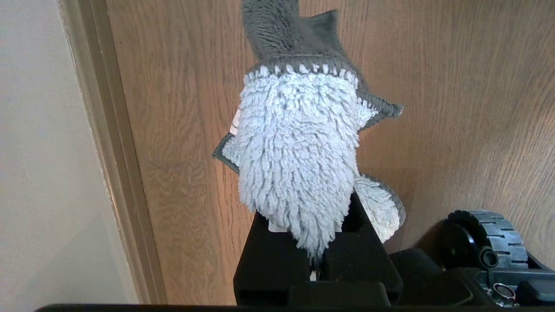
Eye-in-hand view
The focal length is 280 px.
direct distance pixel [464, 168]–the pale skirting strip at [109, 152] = 23.2 inches
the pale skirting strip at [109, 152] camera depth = 16.8 inches
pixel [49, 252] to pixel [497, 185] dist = 27.8 inches
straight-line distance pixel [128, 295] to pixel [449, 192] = 24.4 inches
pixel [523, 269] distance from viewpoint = 15.0 inches
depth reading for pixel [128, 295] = 20.4 inches
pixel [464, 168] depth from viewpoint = 19.5 inches
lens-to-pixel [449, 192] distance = 20.3 inches
